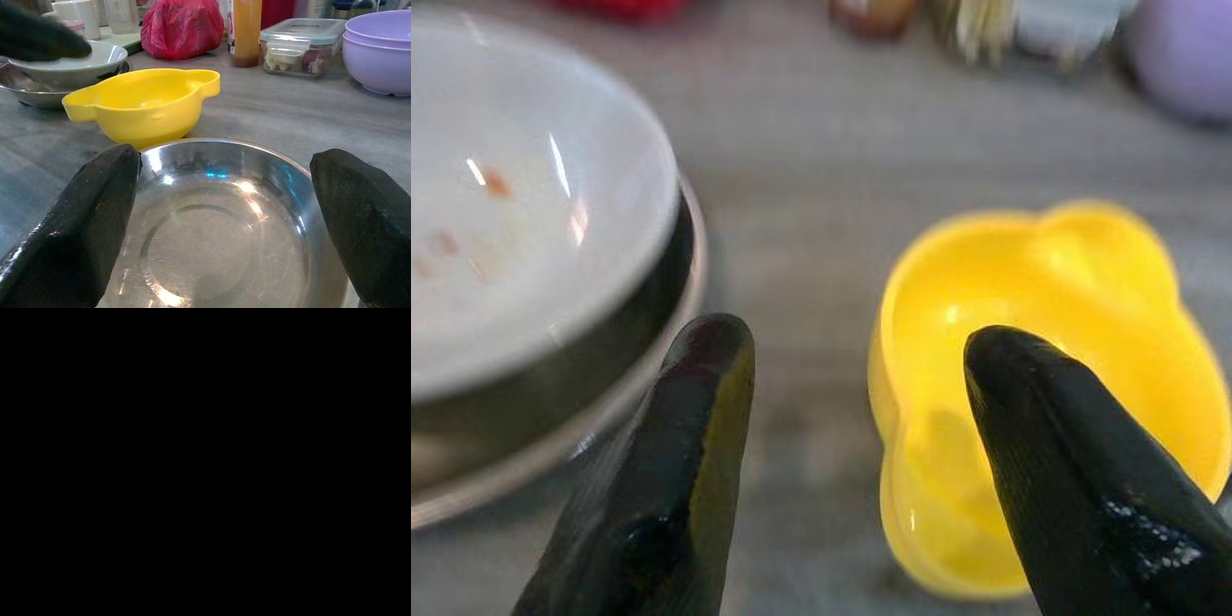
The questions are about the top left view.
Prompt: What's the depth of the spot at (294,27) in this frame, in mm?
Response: Approx. 414 millimeters.

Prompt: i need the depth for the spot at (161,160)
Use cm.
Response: Approx. 20.8 centimeters.

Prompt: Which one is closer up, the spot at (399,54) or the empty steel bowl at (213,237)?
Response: The empty steel bowl at (213,237).

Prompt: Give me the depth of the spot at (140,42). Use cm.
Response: Approx. 60.2 centimeters.

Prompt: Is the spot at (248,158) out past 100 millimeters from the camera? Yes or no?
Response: Yes.

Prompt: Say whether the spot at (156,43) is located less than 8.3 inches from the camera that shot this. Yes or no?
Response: No.

